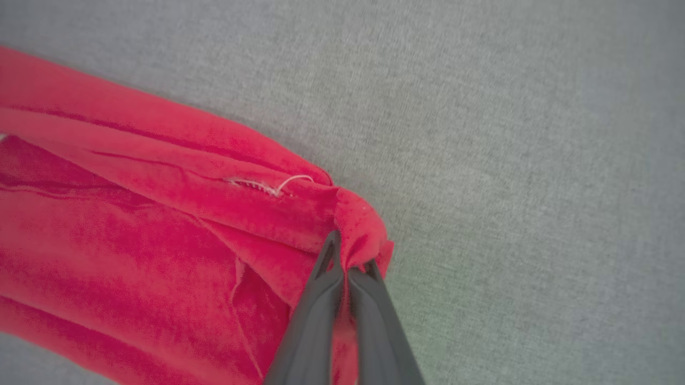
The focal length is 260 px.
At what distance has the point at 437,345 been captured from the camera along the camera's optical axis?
0.13 meters

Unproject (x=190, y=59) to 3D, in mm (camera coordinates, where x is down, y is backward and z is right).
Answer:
(-71, -139, -81)

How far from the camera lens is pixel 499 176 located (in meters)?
0.14

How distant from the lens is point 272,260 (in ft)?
0.39

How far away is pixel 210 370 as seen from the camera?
4.60 inches

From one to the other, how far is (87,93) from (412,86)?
0.544 ft

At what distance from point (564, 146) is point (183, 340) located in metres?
0.21

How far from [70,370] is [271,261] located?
122 mm

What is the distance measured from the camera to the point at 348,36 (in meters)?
0.14

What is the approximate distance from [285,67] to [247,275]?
0.349ft

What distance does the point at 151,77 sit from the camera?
0.14 metres

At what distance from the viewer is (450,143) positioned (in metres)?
0.14

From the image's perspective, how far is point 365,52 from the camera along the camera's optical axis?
0.14 metres

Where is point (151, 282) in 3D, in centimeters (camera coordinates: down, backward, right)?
(4.1, -12.1, -8.8)
